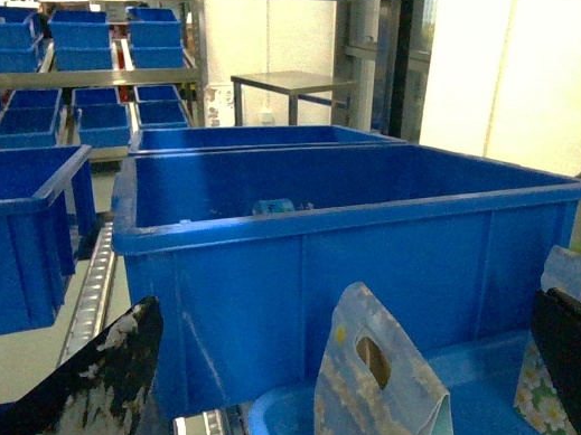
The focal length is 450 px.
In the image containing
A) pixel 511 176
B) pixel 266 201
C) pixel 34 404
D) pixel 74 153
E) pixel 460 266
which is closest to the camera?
pixel 34 404

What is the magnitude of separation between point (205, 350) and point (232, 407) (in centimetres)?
6.6

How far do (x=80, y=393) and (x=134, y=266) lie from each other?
271 mm

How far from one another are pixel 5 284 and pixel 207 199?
0.27 m

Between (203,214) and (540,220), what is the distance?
17.57 inches

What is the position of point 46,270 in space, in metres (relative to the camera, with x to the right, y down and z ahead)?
(-0.302, 0.065, 0.574)

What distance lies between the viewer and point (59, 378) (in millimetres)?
75

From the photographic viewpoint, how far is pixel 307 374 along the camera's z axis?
40.9cm

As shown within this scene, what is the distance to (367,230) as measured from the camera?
0.38m

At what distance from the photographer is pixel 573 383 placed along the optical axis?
0.288 feet

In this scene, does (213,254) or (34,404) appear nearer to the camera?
(34,404)

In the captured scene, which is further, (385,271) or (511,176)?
(511,176)

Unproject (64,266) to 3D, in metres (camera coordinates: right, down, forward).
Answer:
(-0.326, 0.071, 0.667)

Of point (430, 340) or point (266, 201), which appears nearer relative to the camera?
point (430, 340)

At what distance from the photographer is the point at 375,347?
0.27 metres

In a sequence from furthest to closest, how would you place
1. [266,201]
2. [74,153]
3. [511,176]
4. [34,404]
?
[74,153] > [266,201] > [511,176] > [34,404]

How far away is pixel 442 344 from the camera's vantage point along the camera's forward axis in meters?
0.45

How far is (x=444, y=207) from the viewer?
39.3 cm

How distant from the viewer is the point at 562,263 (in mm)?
350

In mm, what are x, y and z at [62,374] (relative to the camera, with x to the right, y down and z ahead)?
(-38, 26, 77)

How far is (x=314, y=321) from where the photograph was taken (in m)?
0.39

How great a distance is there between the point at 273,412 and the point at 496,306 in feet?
0.82

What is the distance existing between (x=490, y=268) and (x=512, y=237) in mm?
38
